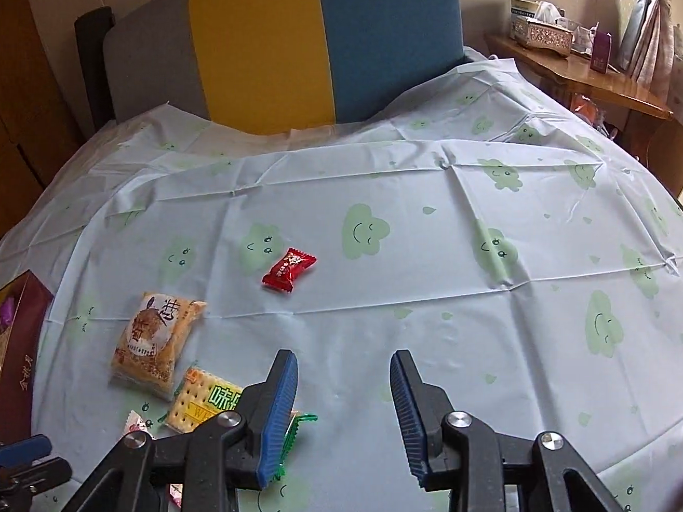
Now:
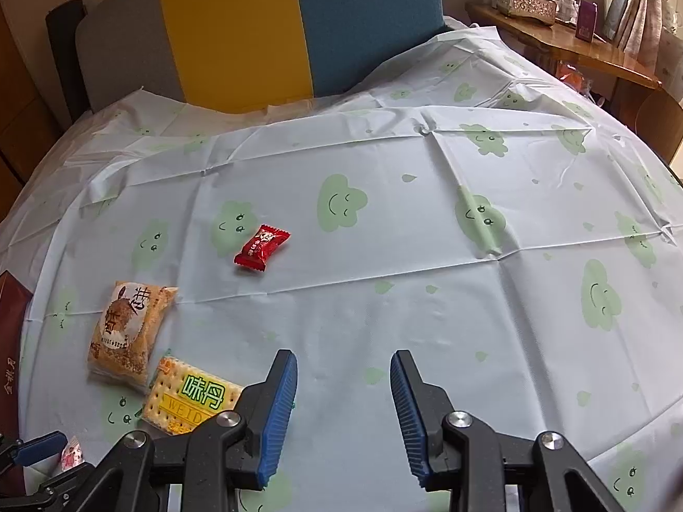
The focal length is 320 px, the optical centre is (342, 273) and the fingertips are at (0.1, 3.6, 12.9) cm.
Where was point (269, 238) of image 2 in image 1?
[296, 261]
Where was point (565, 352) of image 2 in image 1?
[569, 376]
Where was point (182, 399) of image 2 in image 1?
[207, 407]
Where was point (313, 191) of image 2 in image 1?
[338, 219]
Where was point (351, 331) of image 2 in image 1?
[370, 351]
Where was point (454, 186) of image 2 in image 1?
[470, 219]
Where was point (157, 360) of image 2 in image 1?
[183, 369]
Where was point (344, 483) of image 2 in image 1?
[357, 491]
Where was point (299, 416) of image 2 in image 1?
[319, 428]
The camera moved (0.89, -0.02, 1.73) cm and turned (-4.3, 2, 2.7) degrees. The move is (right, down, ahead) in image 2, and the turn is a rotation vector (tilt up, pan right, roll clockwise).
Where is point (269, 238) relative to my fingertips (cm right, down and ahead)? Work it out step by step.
Same point in image 1: (296, 261)
Lens distortion: too large to triangulate
Estimated depth ≈ 25.2 cm
Right of the camera ≈ -5.9 cm
Down from the camera ≈ -2.8 cm
Offset = (right, down, depth) − fingertips = (-5.9, -2.8, 25.2) − (0.1, 3.6, 12.9) = (-6.0, -6.4, 12.3) cm
Is that point where the fingertips would close? no
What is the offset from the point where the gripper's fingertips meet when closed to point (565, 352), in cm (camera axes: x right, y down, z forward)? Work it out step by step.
Same point in image 1: (569, 376)
Lens distortion: too large to triangulate
Estimated depth ≈ 17.9 cm
Right of the camera ≈ 15.6 cm
Down from the camera ≈ 5.5 cm
Offset = (right, down, depth) − fingertips = (15.6, 5.5, 17.9) − (0.1, 3.6, 12.9) = (15.5, 1.9, 5.0) cm
Is that point where the fingertips would close? no
